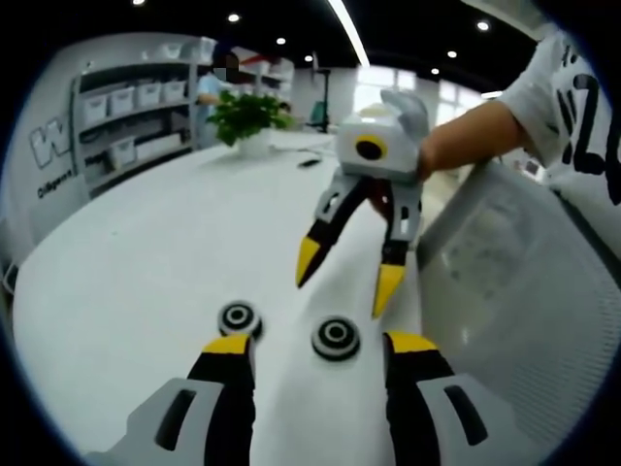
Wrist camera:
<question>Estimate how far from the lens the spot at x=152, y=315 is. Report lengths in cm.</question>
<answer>17.3 centimeters</answer>
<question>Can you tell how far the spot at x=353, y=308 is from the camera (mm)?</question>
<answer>215 millimeters</answer>
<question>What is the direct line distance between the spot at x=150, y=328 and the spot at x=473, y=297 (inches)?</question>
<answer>14.8 inches</answer>
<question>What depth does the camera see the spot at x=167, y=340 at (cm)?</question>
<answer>15.3 centimeters</answer>
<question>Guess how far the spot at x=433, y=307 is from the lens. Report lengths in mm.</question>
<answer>237 millimeters</answer>
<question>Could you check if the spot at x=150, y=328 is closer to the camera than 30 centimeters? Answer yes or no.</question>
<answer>yes</answer>
